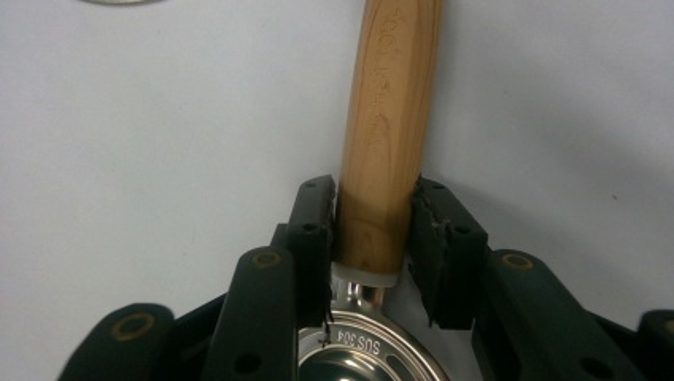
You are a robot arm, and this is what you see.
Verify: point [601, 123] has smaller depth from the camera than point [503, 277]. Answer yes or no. no
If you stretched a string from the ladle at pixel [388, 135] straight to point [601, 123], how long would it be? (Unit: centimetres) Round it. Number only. 7
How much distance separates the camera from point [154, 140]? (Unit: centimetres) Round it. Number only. 13
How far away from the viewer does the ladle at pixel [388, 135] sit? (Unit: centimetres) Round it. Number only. 8
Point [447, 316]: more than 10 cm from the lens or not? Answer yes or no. no
